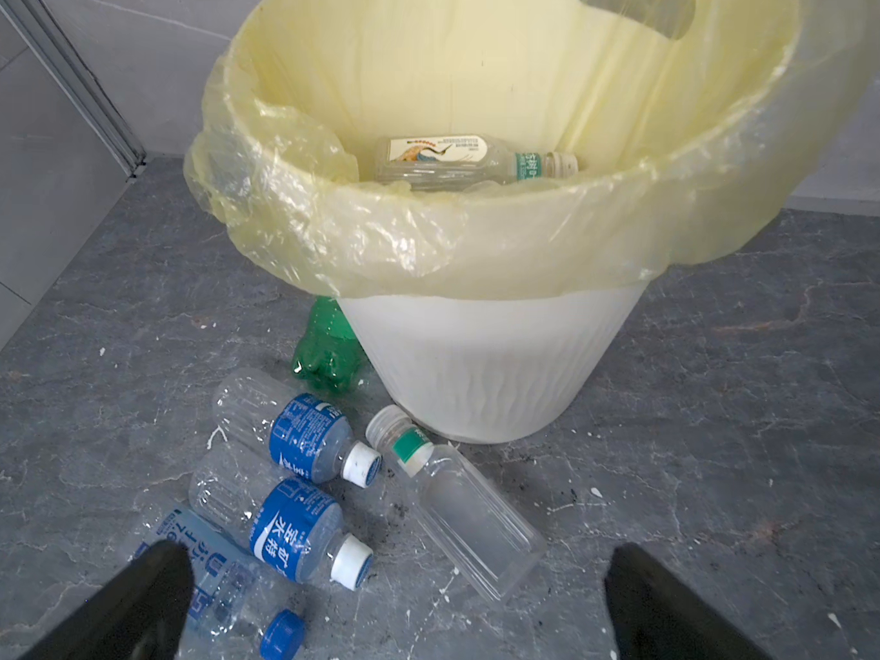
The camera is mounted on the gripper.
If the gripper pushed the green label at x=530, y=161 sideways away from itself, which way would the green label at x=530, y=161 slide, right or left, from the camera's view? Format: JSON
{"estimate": "right"}
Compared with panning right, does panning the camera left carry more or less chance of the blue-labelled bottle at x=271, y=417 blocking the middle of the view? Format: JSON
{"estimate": "more"}
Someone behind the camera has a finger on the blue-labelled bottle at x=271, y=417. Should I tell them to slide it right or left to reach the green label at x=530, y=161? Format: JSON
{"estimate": "right"}
